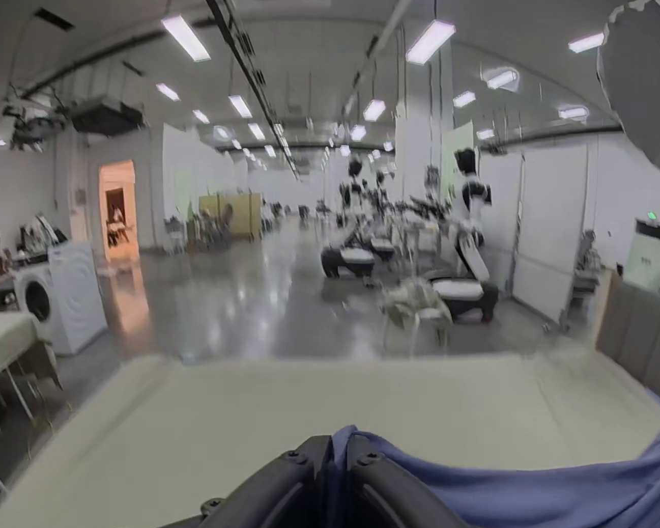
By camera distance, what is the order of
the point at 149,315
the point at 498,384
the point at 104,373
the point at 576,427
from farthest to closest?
1. the point at 149,315
2. the point at 104,373
3. the point at 498,384
4. the point at 576,427

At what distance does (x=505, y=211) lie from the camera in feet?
10.796

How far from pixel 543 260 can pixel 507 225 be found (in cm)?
79.1

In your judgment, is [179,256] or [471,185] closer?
[471,185]

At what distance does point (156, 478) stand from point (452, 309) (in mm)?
2449

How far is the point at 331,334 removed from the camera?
231.5cm

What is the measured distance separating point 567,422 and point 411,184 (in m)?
5.779

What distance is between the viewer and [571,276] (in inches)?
84.41

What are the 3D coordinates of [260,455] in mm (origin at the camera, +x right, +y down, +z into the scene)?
(-152, 399, 508)

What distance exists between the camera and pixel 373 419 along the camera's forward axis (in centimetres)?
63.3

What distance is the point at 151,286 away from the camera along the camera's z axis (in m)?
3.734

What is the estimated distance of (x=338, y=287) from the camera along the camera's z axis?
11.924 ft

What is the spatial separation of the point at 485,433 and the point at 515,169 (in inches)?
138.30

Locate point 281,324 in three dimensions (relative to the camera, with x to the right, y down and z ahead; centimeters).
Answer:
(-43.6, 52.9, 249.5)

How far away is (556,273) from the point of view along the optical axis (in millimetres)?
2357

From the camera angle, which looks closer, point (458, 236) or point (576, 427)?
point (576, 427)

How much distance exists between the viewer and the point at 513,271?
3.125 meters

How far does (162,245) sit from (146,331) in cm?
479.1

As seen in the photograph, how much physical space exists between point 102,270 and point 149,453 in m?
6.083

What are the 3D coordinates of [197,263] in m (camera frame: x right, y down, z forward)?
(-2.495, -0.076, 5.141)

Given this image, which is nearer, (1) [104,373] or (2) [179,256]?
(1) [104,373]

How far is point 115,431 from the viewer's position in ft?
1.688

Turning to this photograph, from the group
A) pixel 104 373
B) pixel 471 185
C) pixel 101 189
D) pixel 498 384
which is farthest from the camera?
pixel 101 189
